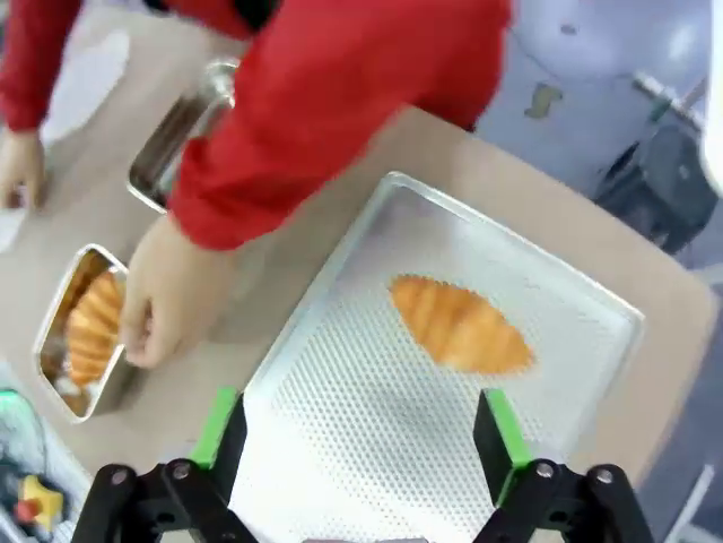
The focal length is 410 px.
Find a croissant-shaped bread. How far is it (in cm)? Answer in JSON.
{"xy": [458, 326], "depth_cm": 33.3}
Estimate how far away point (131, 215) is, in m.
0.46
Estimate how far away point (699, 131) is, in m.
1.23
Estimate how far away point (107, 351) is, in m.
0.40
